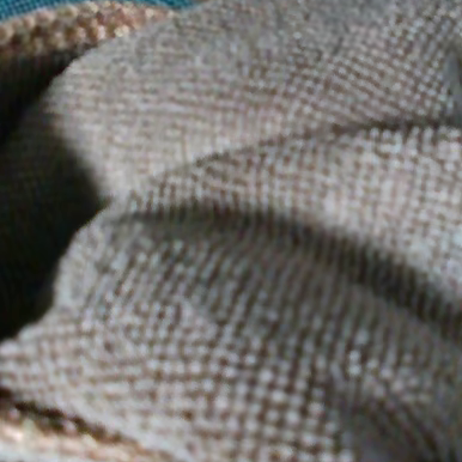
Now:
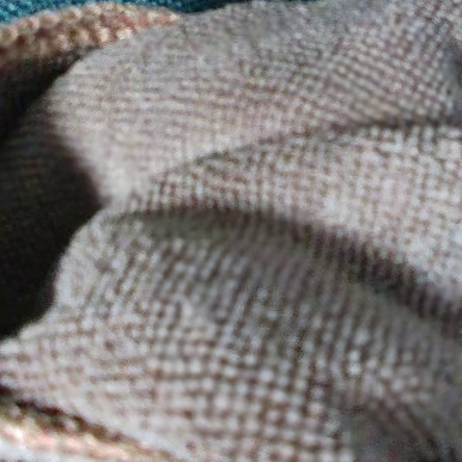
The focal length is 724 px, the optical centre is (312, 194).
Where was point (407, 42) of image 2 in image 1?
moved
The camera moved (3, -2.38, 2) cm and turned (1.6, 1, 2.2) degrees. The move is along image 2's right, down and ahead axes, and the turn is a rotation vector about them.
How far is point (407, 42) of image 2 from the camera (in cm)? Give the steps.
In image 1: it moved, so can't triangulate
Depth by eye ≈ 8.9 cm
